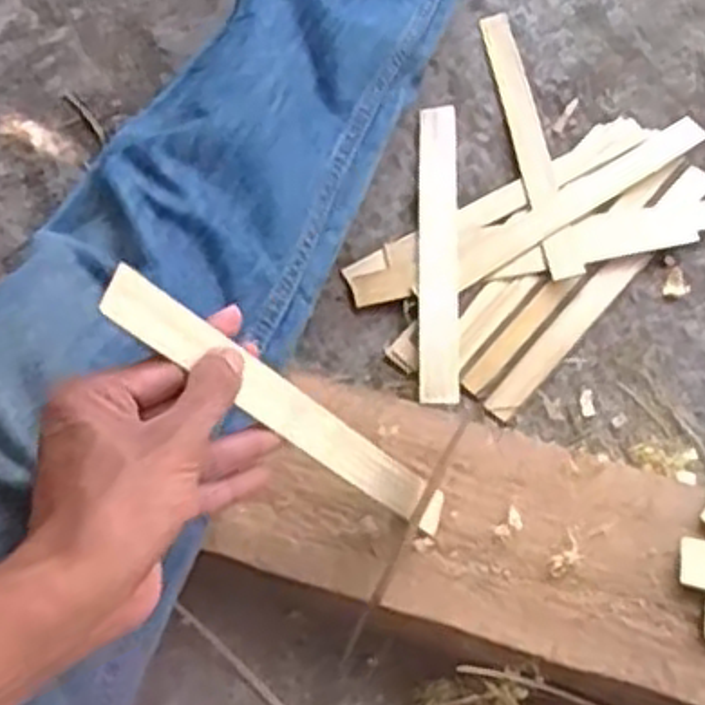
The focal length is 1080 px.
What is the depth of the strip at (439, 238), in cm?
71.9
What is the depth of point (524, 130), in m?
0.750
